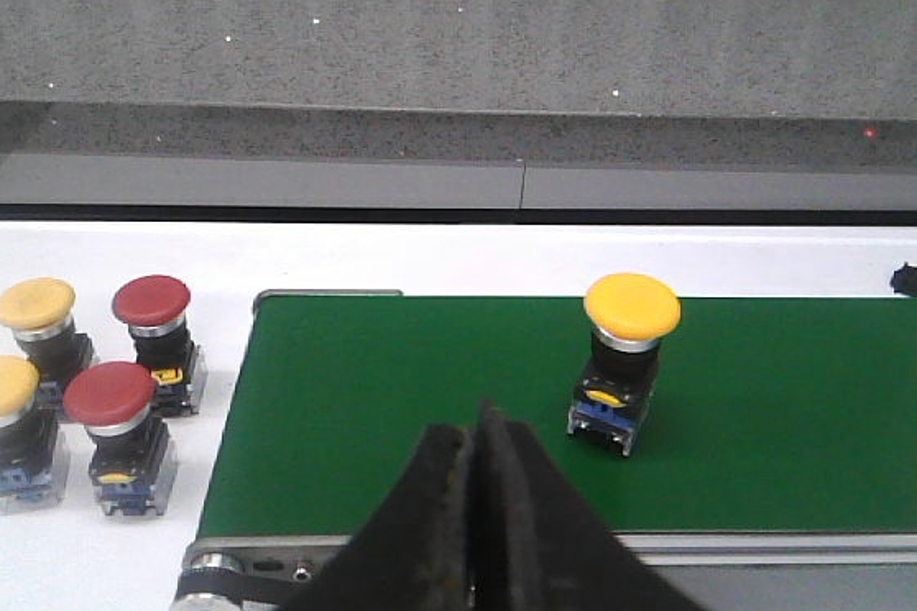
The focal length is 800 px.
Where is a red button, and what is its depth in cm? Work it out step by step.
Position in the image: (152, 301)
Opposite edges: (114, 300), (188, 300)
Apparent span = 188 - 114 = 74 px
Actual span ~ 3.6 cm
Depth = focal length * actual span / apparent span = 800 * 3.6 / 74 = 38.9 cm
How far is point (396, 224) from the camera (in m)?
0.611
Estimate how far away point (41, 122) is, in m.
0.548
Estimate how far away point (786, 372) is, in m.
0.402
